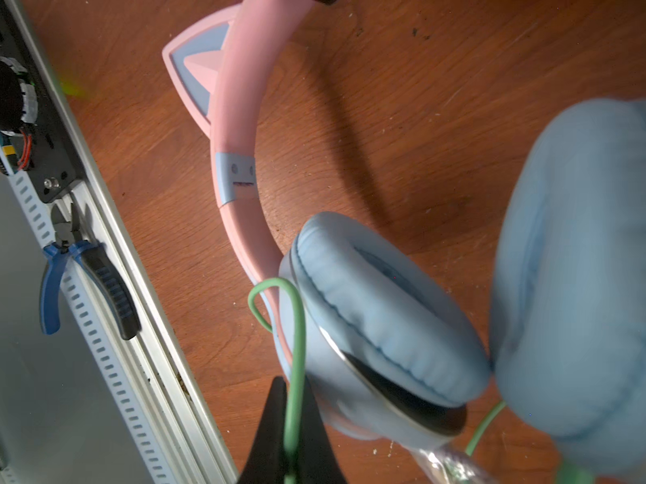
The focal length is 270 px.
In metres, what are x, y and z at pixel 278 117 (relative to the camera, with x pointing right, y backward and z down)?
(-0.035, -0.205, -0.090)

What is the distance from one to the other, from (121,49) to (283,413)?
0.305 meters

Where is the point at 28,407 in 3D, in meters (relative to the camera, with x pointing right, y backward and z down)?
(-0.447, -0.365, 0.237)

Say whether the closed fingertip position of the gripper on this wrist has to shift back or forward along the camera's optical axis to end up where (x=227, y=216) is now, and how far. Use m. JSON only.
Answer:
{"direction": "forward", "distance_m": 0.027}

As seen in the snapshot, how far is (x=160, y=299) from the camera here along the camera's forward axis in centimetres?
27.1

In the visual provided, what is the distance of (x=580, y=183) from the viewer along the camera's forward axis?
0.287 ft

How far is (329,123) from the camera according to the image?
7.86 inches

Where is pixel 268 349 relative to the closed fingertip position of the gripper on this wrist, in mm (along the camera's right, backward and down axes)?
(-39, -159, 46)

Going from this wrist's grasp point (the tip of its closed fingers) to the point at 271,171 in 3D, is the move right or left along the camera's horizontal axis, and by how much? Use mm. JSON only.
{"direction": "left", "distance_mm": 29}

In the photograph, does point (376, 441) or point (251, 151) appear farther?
point (376, 441)

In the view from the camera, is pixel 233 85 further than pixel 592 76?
No

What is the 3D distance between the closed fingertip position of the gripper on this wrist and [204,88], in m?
0.127

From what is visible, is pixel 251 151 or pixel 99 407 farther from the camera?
pixel 99 407

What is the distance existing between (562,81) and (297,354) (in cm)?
20.6

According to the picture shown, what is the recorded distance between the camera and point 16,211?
0.290 metres

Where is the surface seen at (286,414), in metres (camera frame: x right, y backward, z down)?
(-0.010, -0.074, 0.044)

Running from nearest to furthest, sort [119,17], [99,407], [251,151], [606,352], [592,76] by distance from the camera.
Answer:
[606,352] → [251,151] → [592,76] → [119,17] → [99,407]

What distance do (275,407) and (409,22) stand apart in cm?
21.2

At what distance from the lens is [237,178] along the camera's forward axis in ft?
0.405

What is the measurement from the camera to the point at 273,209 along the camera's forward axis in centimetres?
22.3

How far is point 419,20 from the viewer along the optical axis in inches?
6.93

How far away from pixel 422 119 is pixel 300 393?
0.580 ft

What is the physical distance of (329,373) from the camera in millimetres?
91

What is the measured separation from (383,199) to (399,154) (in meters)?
0.031

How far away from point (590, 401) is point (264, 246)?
0.384ft

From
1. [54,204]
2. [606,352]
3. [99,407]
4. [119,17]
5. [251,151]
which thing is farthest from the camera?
[99,407]

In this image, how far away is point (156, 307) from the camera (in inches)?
10.78
